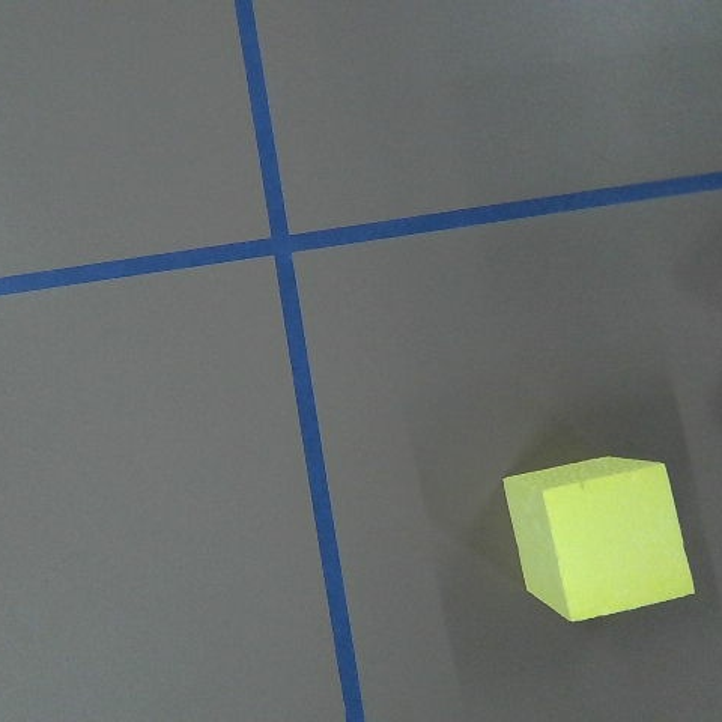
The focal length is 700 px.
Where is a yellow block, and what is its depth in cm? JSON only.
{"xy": [602, 536], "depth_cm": 32.3}
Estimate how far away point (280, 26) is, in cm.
40.4
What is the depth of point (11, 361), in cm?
39.0
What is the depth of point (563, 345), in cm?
39.4
